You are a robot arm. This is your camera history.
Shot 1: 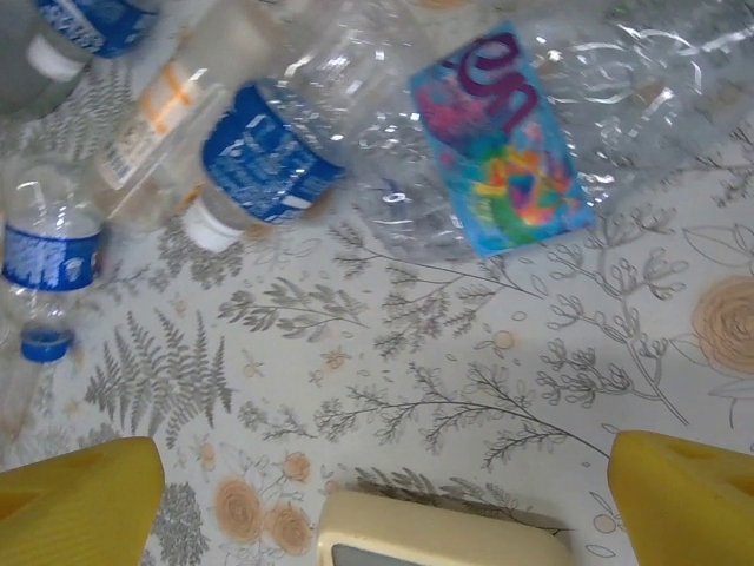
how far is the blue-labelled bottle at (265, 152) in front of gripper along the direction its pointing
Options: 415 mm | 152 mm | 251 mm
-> 152 mm
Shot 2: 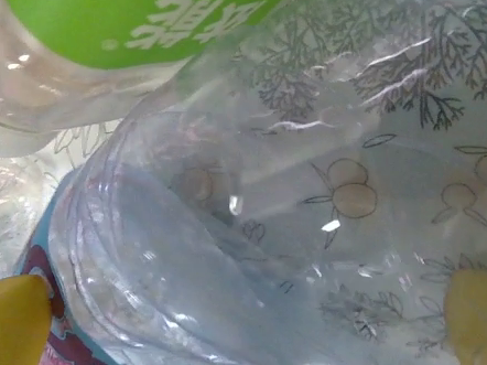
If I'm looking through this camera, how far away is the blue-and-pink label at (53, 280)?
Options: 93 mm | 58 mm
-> 93 mm
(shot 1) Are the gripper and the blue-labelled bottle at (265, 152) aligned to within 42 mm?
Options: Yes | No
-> No
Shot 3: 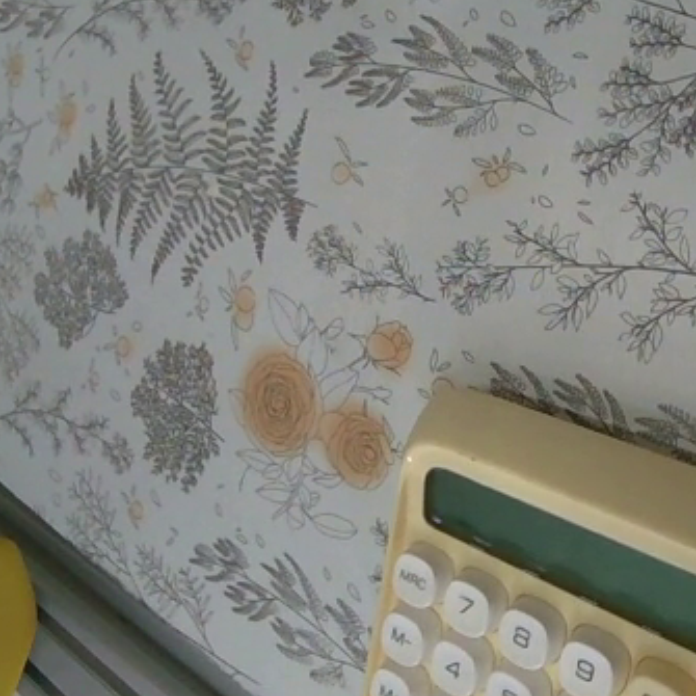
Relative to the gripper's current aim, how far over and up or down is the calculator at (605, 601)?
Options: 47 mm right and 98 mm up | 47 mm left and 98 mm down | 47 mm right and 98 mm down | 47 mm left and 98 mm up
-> 47 mm right and 98 mm down
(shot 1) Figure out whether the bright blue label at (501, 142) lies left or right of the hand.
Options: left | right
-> right
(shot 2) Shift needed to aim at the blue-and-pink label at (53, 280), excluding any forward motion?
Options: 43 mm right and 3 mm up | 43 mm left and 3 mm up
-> 43 mm left and 3 mm up
